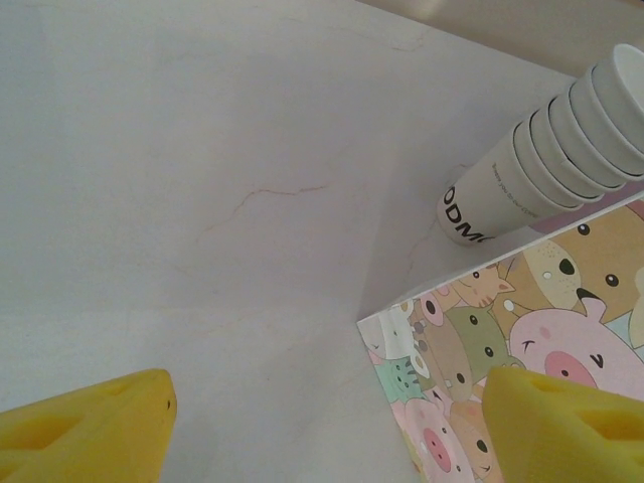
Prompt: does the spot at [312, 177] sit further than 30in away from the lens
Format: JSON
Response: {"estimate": false}

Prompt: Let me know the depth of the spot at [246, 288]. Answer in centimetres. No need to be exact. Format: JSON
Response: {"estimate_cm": 29}

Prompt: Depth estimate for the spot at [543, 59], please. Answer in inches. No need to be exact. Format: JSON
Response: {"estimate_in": 26}

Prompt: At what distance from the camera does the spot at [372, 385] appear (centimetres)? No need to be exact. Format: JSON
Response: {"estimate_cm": 30}

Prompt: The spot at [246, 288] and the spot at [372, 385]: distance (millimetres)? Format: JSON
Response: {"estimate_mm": 123}

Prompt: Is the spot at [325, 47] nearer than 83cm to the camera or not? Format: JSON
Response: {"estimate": true}

